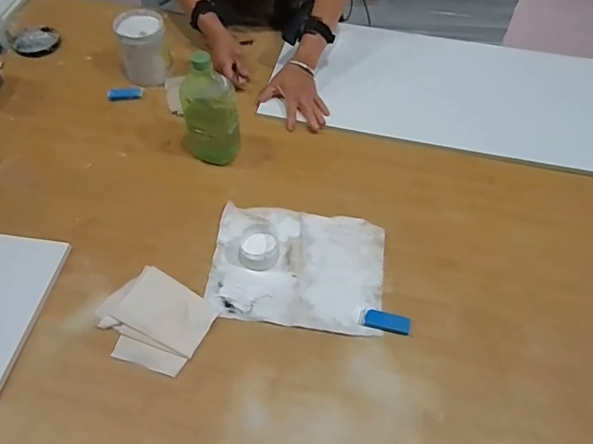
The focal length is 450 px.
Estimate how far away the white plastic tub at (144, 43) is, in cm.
94.4
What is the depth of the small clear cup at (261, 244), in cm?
71.5
